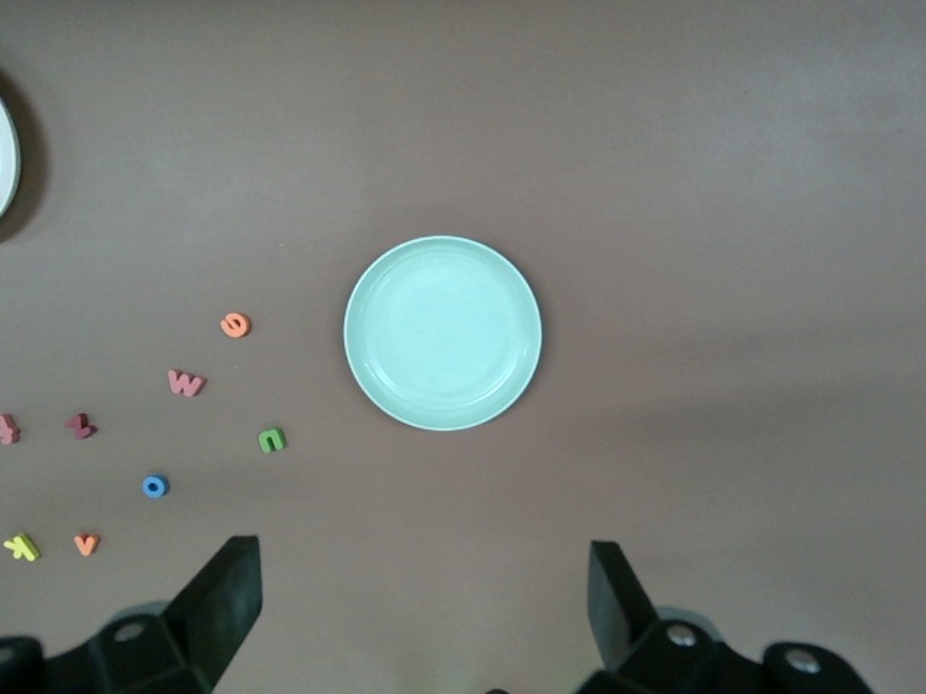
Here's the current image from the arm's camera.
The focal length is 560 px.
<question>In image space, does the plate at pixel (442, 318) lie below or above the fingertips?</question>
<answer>above</answer>
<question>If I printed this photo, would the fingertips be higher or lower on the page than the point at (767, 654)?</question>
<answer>higher</answer>
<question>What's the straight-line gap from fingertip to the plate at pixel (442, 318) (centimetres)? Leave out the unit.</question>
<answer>42.4</answer>
